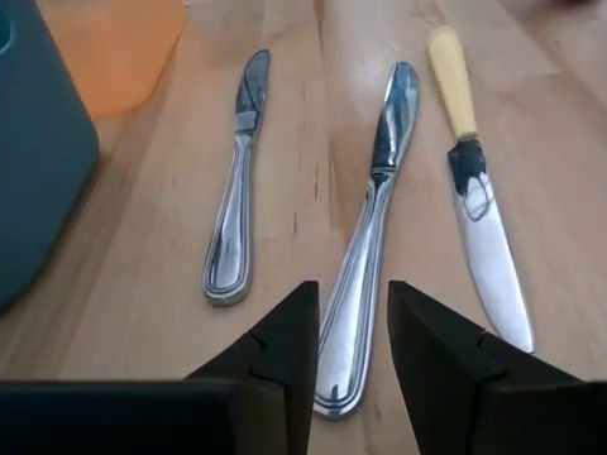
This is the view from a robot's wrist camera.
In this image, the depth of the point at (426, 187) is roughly 18.6 centimetres.
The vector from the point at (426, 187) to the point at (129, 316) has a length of 14.0 centimetres.
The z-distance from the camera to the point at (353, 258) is 16.6 centimetres.
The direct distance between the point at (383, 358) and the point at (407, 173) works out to 9.3 centimetres.
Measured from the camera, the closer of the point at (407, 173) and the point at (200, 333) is the point at (200, 333).
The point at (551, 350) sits 12.8 centimetres from the camera.
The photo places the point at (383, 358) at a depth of 13.8 centimetres.
